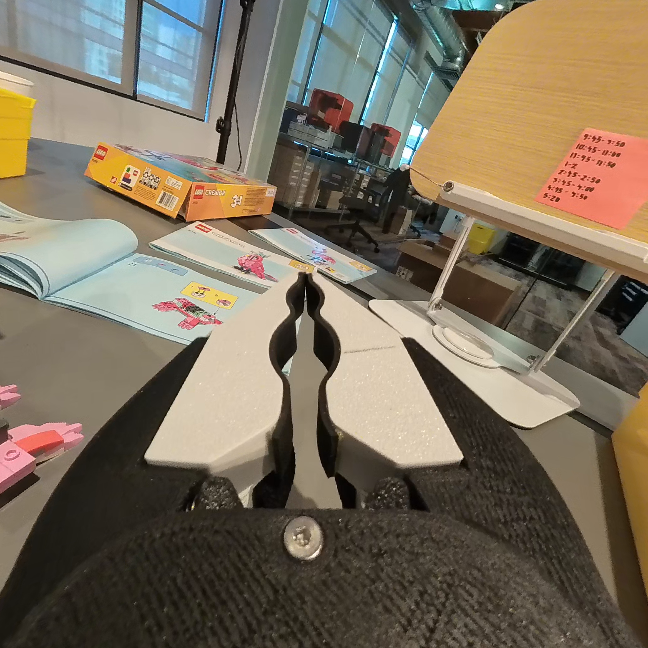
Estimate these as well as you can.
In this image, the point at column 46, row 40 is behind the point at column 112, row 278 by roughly 69.0 in.
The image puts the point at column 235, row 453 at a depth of 2.6 in.
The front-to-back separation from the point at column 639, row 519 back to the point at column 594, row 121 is 3.2 in.
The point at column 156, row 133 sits 111.4 in from the camera.
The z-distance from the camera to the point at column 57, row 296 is 9.7 in.
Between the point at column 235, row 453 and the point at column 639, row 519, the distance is 12.0 in.
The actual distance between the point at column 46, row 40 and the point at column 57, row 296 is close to 122.5 in.
